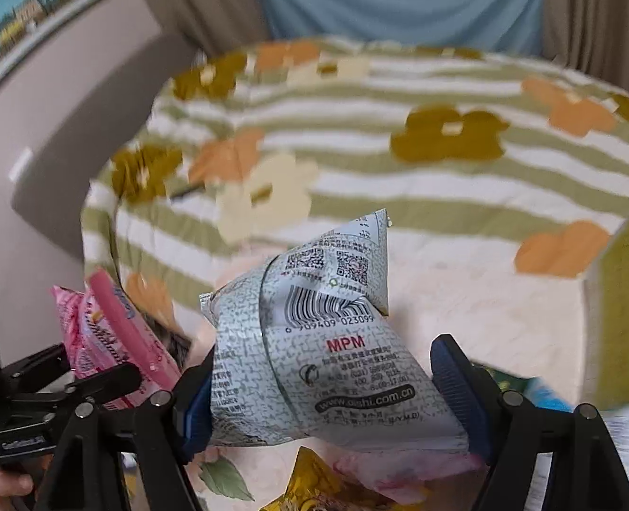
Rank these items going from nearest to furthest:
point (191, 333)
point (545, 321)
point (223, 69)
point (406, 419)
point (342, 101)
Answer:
point (406, 419) → point (545, 321) → point (191, 333) → point (342, 101) → point (223, 69)

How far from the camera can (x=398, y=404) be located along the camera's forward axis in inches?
3.35

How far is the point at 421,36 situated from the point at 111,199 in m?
1.345

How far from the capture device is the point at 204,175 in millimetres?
750

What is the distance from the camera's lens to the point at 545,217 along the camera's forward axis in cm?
40.7

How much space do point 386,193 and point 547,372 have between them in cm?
42.6

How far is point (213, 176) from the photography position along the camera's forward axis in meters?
0.737

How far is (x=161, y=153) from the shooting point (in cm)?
78.8

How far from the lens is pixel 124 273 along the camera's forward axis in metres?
0.691

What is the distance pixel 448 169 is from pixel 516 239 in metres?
0.193

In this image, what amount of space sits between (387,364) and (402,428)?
2.5 cm

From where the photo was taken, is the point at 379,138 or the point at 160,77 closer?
the point at 379,138

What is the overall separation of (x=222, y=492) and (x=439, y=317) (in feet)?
0.912

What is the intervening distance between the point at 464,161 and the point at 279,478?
1.952ft

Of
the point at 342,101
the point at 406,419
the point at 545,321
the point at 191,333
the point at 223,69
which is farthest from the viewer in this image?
the point at 223,69

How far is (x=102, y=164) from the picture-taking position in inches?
32.69

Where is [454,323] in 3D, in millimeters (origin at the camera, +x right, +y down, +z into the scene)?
(122, 60, 229)

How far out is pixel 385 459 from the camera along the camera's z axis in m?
0.151

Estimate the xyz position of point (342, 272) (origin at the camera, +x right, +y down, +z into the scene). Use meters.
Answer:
(0.010, 0.006, 0.104)

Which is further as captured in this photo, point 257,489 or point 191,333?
point 191,333

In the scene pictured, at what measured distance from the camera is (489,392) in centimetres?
7.3

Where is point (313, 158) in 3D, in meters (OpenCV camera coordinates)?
(-0.004, -0.223, 0.645)
